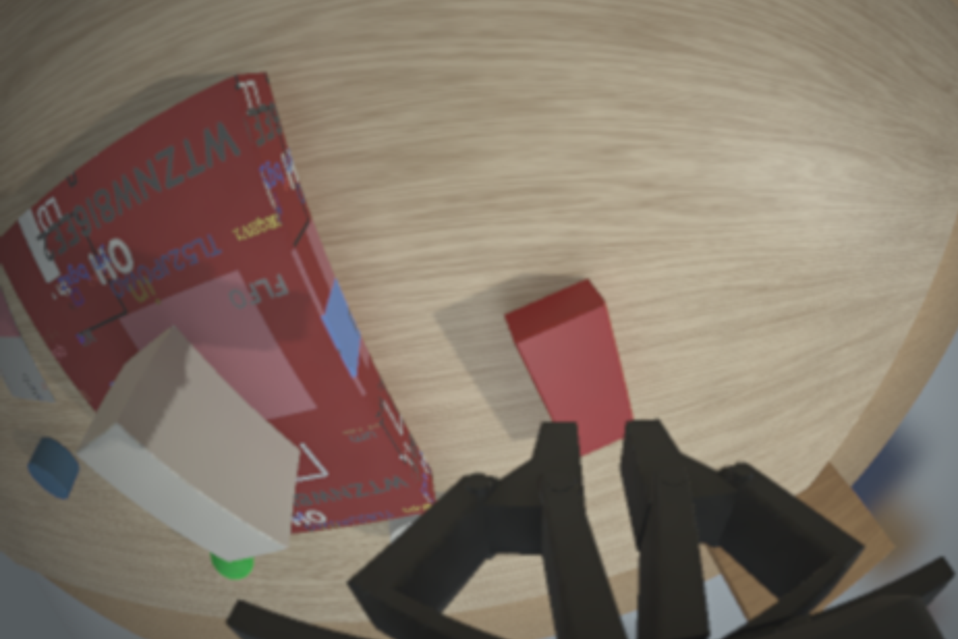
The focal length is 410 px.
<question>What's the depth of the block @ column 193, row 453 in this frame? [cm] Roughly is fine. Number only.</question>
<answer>9</answer>
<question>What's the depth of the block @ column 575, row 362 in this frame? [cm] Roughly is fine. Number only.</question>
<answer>16</answer>
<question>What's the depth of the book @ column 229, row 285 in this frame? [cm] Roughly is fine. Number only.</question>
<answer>10</answer>
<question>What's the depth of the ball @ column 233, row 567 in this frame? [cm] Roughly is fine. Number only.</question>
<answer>18</answer>
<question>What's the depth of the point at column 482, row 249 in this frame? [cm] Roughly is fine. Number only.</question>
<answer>15</answer>
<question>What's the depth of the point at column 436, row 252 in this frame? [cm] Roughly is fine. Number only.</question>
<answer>14</answer>
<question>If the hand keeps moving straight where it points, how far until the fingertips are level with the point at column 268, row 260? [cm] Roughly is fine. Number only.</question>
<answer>2</answer>
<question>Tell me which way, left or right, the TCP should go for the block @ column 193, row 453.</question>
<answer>left</answer>
